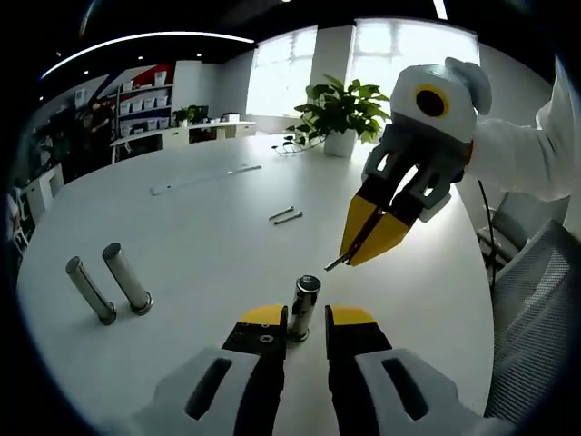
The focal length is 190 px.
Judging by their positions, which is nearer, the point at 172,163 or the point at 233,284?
the point at 233,284

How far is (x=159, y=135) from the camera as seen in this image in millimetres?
1903

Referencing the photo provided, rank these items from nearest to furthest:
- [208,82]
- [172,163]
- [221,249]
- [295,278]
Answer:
[295,278]
[221,249]
[172,163]
[208,82]

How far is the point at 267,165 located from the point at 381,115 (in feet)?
1.65

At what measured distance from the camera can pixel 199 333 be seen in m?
0.12

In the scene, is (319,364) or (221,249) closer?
(319,364)

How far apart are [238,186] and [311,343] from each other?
1.054ft

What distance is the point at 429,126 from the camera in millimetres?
113

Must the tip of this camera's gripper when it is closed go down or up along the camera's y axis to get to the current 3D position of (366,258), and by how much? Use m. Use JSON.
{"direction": "up", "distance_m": 0.033}

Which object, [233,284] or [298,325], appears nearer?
[298,325]

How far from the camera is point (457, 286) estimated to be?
0.19 metres

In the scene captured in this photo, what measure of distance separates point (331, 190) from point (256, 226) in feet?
0.70

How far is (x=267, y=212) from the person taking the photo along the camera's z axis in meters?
0.29

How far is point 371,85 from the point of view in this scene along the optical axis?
1.922ft

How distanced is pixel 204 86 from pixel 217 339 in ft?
19.07

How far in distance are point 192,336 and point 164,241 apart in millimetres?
140

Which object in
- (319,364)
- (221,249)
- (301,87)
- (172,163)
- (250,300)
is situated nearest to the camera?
(319,364)

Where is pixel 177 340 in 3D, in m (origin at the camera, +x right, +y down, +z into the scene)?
(-0.097, 0.092, 0.105)

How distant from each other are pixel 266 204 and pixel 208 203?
99 mm

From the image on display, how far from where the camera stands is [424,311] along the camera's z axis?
15.7cm

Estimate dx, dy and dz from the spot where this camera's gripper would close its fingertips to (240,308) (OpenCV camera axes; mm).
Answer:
(-57, 15, 31)

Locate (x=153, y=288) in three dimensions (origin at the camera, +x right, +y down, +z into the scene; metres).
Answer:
(-0.145, 0.065, 0.138)

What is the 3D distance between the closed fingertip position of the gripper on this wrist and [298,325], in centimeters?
1.3

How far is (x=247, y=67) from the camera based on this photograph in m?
3.21

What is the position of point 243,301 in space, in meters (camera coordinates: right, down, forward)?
(-0.052, 0.069, 0.154)

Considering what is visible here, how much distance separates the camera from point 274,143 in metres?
0.87

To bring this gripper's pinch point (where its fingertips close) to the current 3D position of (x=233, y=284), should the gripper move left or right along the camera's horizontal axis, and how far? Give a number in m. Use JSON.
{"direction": "left", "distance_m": 0.068}
